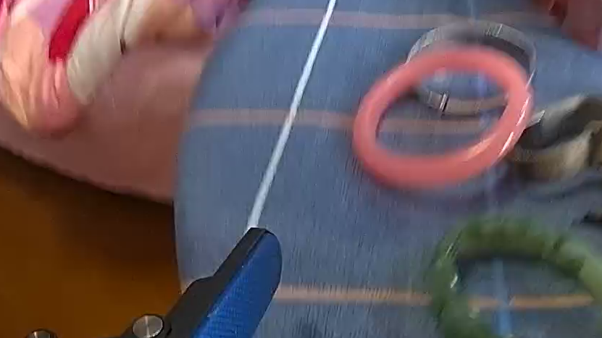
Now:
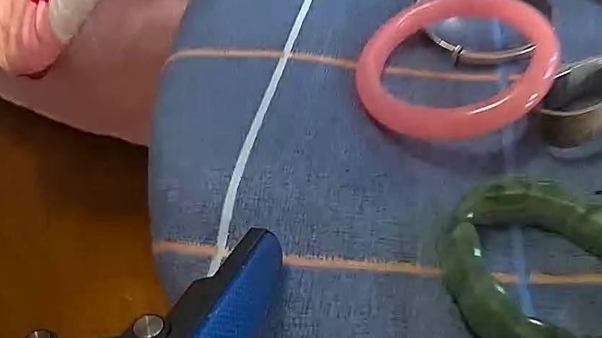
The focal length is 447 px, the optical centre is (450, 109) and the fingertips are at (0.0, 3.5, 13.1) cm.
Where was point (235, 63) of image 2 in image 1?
[245, 130]
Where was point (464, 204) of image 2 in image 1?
[446, 242]
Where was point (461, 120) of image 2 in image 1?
[445, 169]
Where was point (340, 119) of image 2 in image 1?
[340, 174]
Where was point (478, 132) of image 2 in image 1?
[461, 178]
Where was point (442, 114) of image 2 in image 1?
[429, 164]
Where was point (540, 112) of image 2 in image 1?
[516, 156]
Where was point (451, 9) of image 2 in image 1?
[438, 64]
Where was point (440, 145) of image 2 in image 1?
[427, 191]
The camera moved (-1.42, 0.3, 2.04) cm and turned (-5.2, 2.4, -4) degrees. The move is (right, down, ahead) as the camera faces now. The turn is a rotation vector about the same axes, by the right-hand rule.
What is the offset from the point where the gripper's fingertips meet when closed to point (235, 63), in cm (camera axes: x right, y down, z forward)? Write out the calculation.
Same point in image 1: (245, 130)
Lens distortion: too large to triangulate
Depth by eye ≈ 17.0 cm
Right of the camera ≈ -9.0 cm
Down from the camera ≈ -1.9 cm
Offset = (right, down, depth) − fingertips = (-9.0, -1.9, 17.0) − (0.0, 3.5, 13.1) = (-9.0, -5.4, 3.9) cm
Is that point where the fingertips would close? no
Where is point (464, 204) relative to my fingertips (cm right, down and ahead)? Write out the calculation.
Same point in image 1: (446, 242)
Lens distortion: small
With the camera's turn undone = (446, 242) rotated by (5.2, -2.4, 4) degrees = (420, 198)
Shift in x = 420 − 464 = -44 px
Pixels from centre = 420 − 450 = -30 px
Depth = (focal length × move right − pixels from centre × move ahead) / shift = (447 × (-1.42) − (-30) × 2.04) / (-44) = (-634.74 − (-61.2)) / (-44) = -573.54 / (-44) = 13.0 cm
Right of the camera = (x − centre x) × depth / focal length = (464 − 450) × 13.0 / 447 = 0.4 cm
Down from the camera = (y − centre y) × depth / focal length = (204 − 109) × 13.0 / 447 = 2.8 cm
Offset = (right, down, depth) − fingertips = (0.4, 2.8, 13.0) − (0.0, 3.5, 13.1) = (0.4, -0.7, -0.1) cm
Is that point where the fingertips would close? yes
